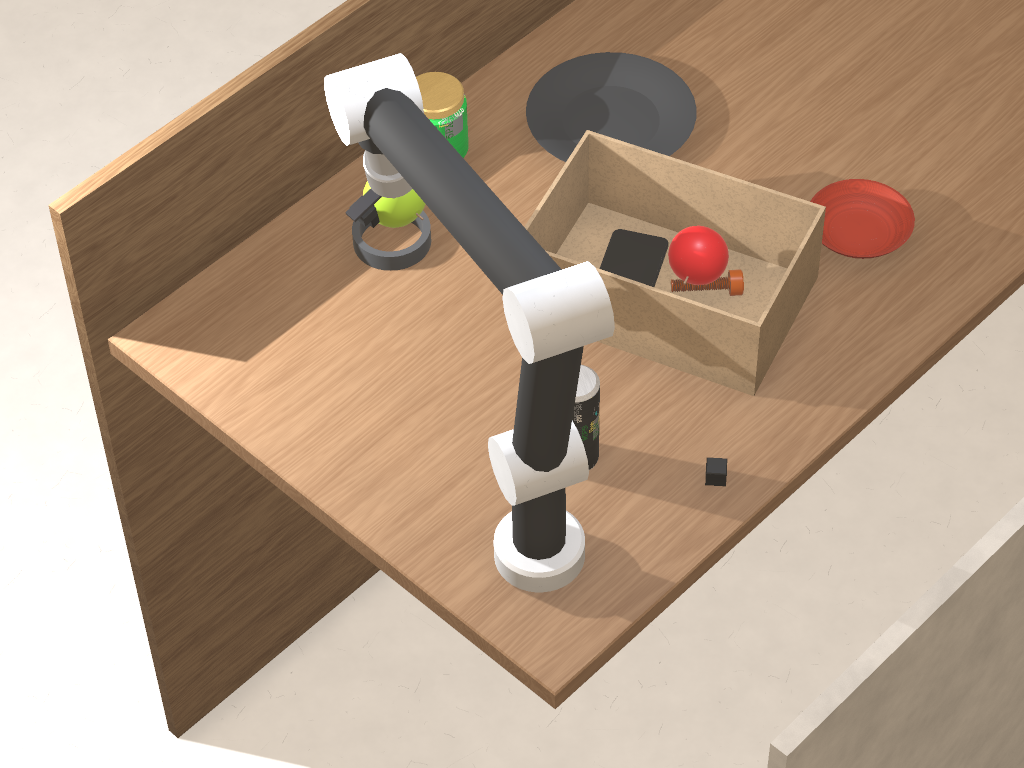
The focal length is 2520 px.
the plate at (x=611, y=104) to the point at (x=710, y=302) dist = 0.35 metres
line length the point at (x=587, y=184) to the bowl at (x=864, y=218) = 0.34 metres
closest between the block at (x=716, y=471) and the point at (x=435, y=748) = the block at (x=716, y=471)
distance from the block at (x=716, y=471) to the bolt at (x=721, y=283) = 0.28 metres
